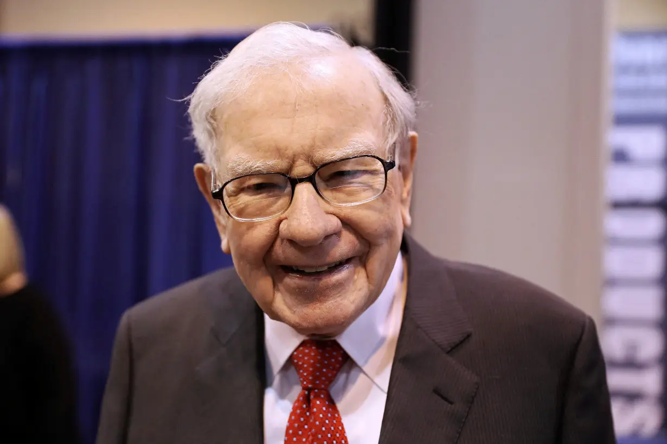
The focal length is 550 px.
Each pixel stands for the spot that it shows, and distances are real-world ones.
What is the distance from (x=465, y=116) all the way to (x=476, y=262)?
1.47ft

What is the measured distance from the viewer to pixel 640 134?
2.34m

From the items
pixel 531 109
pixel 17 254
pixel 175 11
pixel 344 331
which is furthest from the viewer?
pixel 175 11

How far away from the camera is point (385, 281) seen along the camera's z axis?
1.03m

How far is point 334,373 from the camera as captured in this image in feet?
3.45

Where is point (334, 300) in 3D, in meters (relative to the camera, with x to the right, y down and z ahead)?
(0.00, 0.14, 0.95)

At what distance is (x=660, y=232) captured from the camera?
2326mm

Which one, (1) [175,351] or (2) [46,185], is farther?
(2) [46,185]

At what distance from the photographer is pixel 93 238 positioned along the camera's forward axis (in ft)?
10.3

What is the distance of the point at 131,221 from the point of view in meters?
3.08

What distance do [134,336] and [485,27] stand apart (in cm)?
131

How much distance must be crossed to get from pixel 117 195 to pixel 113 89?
23.3 inches

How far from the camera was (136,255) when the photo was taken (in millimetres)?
3088

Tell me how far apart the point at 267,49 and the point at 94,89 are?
2484 mm

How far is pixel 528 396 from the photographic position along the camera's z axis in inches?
39.8

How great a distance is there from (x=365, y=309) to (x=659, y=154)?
1.91 metres

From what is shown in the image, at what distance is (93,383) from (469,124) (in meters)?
2.52

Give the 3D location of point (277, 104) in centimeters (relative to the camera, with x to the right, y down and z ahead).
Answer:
(-9, -20, 92)

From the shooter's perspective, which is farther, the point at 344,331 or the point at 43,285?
the point at 43,285

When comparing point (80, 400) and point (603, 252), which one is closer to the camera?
point (603, 252)

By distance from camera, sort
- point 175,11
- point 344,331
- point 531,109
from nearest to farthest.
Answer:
1. point 344,331
2. point 531,109
3. point 175,11

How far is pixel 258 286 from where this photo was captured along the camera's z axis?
0.99 m

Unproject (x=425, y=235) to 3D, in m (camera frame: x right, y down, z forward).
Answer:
(0.29, 0.04, 1.75)
